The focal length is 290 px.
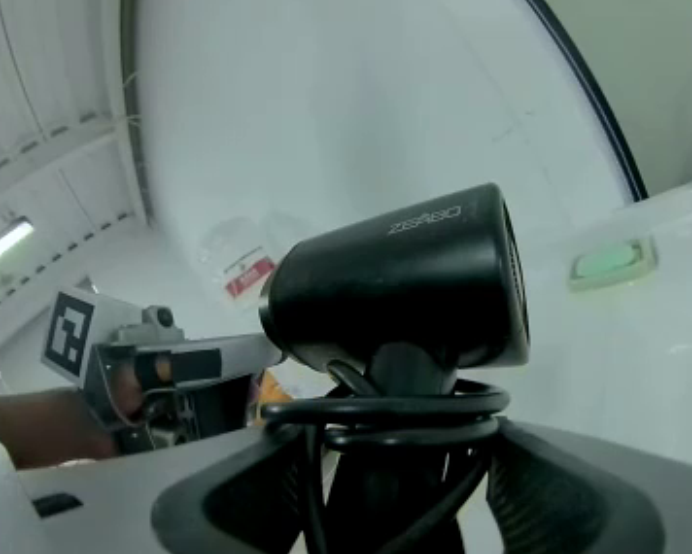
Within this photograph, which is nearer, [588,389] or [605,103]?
[588,389]

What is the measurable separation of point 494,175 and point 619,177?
209 millimetres

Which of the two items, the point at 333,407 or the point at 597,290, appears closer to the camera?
the point at 333,407

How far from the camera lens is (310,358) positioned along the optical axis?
5.49 inches

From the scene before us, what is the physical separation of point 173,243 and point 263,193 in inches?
94.78

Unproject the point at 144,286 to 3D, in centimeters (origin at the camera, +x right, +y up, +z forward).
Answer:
(-217.2, -10.9, 297.6)

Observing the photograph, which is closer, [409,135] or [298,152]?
[409,135]

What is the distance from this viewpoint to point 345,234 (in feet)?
0.431

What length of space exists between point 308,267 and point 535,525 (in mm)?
129

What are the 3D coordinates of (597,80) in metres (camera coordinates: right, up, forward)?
(0.413, 0.344, 0.326)

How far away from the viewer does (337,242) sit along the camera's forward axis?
0.131 meters

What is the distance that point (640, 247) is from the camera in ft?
0.871

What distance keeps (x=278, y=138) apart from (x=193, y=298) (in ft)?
8.851

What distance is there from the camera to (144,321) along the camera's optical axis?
0.809 ft

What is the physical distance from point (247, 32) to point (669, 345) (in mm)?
1096

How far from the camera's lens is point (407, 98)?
0.489 meters

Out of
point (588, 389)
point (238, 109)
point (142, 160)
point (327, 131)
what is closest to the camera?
point (588, 389)

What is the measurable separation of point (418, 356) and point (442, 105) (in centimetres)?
49.8

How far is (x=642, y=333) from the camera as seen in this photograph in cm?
21.8

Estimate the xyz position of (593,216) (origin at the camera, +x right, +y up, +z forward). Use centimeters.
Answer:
(38.4, 9.6, 35.3)

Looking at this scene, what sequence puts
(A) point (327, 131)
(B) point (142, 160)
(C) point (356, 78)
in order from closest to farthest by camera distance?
(C) point (356, 78)
(A) point (327, 131)
(B) point (142, 160)

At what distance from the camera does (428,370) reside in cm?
10.2

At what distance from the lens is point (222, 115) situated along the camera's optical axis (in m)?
1.006
